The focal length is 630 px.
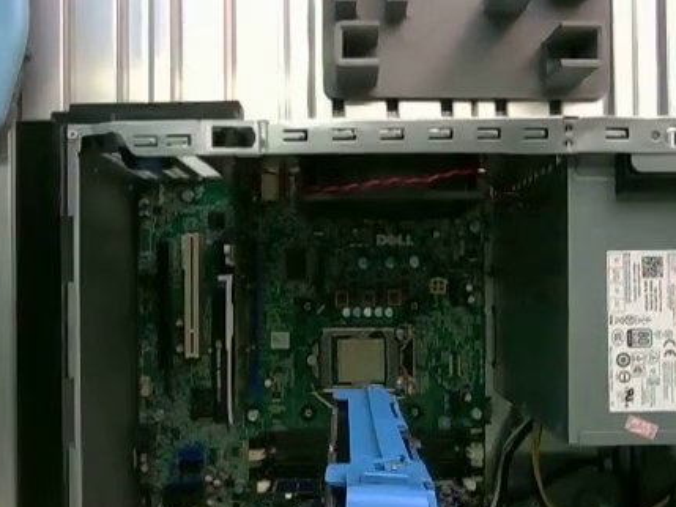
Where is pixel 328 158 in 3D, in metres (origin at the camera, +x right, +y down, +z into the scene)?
(-0.004, -0.044, 0.295)

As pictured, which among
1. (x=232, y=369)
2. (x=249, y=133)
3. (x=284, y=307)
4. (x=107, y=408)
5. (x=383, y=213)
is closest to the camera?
(x=249, y=133)

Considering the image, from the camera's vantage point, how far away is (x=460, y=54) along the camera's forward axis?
455 millimetres

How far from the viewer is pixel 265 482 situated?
41.3cm

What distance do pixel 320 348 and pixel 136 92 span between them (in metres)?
0.23

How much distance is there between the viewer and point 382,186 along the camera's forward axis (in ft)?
0.97

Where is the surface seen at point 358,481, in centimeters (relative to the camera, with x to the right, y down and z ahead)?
(0.5, 5.2, 13.9)

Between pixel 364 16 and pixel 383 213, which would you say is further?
pixel 364 16

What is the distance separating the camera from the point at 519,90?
1.490 ft

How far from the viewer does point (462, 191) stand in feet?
0.98

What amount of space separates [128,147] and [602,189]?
0.22 meters

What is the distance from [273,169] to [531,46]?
8.31 inches

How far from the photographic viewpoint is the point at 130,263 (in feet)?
1.38

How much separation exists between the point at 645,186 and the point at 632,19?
228 millimetres

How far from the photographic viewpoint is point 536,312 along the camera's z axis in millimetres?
348

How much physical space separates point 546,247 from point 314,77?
220 mm

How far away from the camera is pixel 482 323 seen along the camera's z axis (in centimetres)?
43.8

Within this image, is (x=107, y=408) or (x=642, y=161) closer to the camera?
(x=642, y=161)

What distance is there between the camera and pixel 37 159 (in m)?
0.29

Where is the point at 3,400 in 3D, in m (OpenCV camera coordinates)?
(-0.247, 0.109, 0.453)

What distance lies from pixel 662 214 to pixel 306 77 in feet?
0.87

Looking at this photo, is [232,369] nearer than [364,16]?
Yes

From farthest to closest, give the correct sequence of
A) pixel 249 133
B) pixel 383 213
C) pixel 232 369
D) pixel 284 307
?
pixel 284 307 > pixel 383 213 > pixel 232 369 > pixel 249 133
